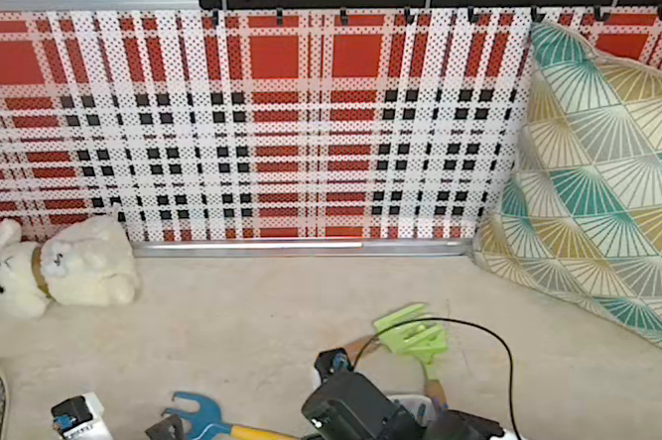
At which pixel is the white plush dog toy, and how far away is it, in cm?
(92, 261), 106.7 cm
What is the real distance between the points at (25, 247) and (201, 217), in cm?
29.7
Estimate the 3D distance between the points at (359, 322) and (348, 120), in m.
0.311
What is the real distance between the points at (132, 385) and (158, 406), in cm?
6.5
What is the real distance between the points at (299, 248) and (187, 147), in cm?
27.3
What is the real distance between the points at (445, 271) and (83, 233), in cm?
59.0
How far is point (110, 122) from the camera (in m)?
1.103
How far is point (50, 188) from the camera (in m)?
1.206
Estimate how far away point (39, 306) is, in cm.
110.4
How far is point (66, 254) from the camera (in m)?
1.076
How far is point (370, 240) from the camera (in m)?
1.288
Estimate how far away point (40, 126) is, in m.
1.103
